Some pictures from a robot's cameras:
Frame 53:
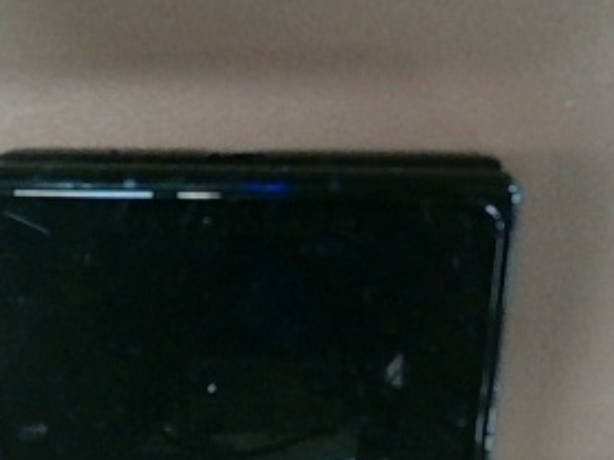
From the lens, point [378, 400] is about 11.9 centimeters away.
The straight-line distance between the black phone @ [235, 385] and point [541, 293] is 4.5 centimeters.
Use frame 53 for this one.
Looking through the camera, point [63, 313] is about 11.4 centimeters away.
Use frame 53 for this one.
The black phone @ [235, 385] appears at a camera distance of 11.8 centimeters.
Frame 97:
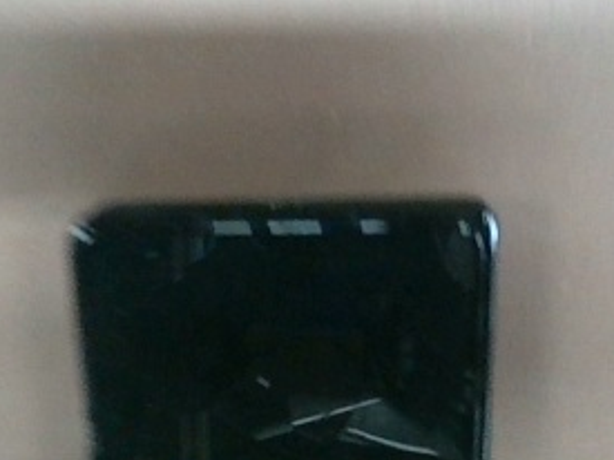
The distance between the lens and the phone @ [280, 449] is 14.7 centimeters.
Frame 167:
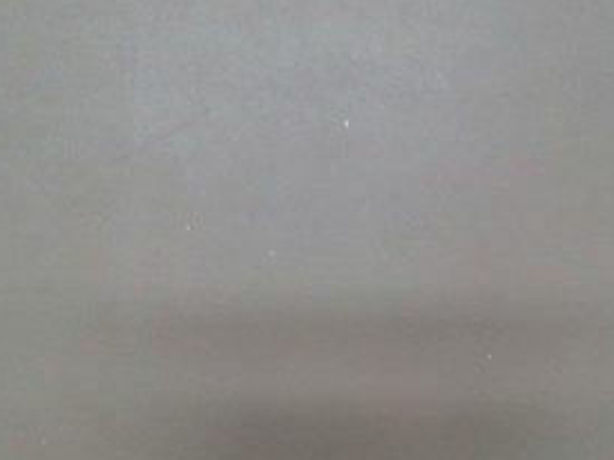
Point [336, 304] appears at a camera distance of 57.2 centimeters.
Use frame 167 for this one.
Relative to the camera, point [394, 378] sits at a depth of 57.6 centimeters.
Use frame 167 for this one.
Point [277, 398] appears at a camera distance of 57.8 centimeters.
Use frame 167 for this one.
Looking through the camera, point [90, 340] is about 57.6 centimeters away.
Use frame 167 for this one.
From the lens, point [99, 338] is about 57.6 centimeters away.
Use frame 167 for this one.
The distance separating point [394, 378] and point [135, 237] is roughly 19.5 centimeters.
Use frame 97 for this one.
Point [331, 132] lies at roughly 14.6 centimeters from the camera.
